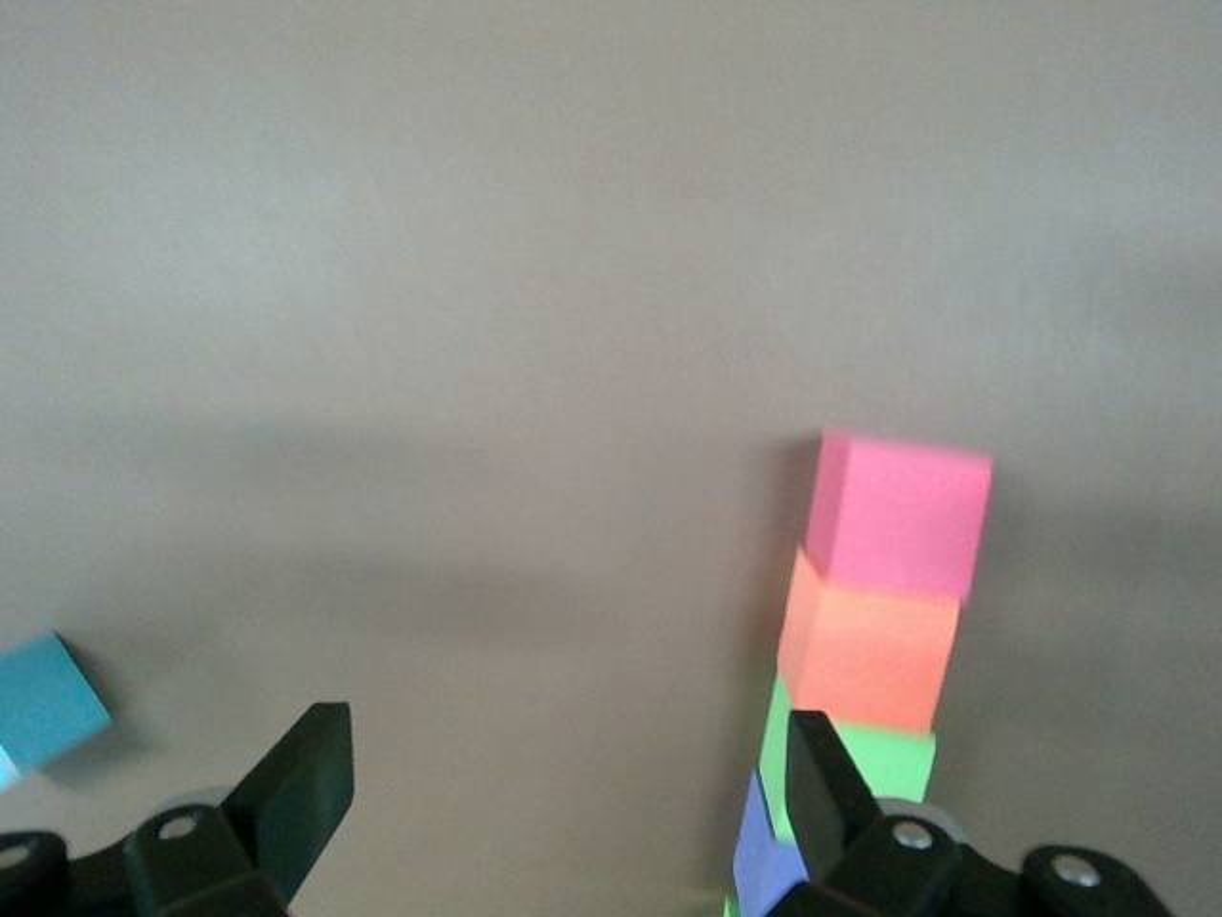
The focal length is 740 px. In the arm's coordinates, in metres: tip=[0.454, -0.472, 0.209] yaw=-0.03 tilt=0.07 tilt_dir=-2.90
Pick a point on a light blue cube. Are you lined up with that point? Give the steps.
Light blue cube: pixel (48, 700)
Spot straight below the gripper: (627, 543)
Gap right in the picture: about -0.304 m
Gap up in the picture: about -0.077 m
Picture right, in the arm's axes = (cos(yaw), sin(yaw)) = (cos(-0.03), sin(-0.03)) = (1.000, -0.030)
Picture up, in the arm's axes = (-sin(yaw), cos(yaw)) = (0.030, 1.000)
Move = gap right * picture right + gap up * picture up = -0.304 * (1.000, -0.030) + (-0.077) * (0.030, 1.000) = (-0.306, -0.068) m
Target = tip + move = (0.454, -0.472) + (-0.306, -0.068) = (0.148, -0.540) m
Distance to move = sqrt((-0.306)^2 + (-0.068)^2) = 0.313 m
Lined up (within 0.02 m)? 0.313 >= 0.02, so no
